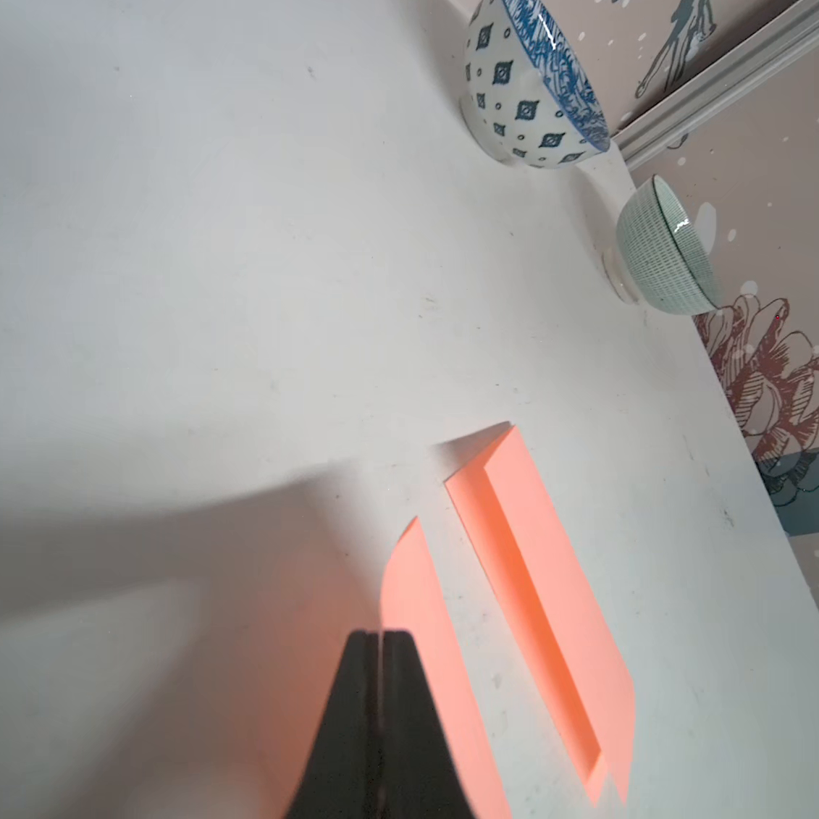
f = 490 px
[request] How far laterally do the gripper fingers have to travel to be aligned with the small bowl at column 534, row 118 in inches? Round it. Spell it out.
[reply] Right by three inches
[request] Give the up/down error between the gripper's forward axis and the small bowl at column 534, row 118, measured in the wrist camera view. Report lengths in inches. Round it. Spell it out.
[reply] Up by three inches
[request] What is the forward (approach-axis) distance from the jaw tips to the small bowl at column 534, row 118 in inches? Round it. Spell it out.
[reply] Nine inches
